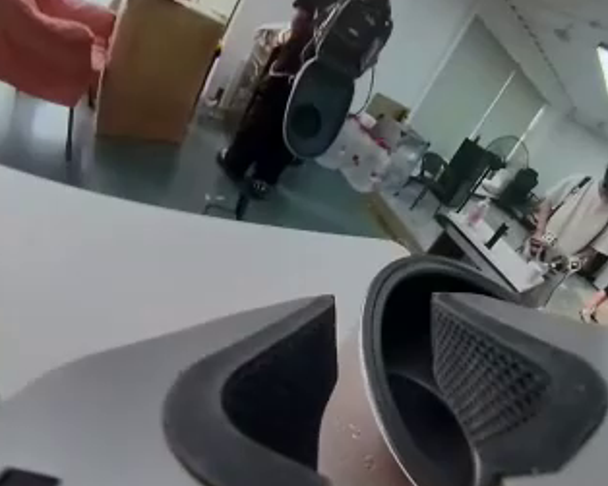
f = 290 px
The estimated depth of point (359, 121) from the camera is 243 cm.
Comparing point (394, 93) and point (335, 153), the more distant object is point (394, 93).
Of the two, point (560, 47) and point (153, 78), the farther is point (560, 47).
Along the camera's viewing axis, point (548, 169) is 413 cm out.
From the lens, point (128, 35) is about 113 cm away.
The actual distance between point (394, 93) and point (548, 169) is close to 383 cm.
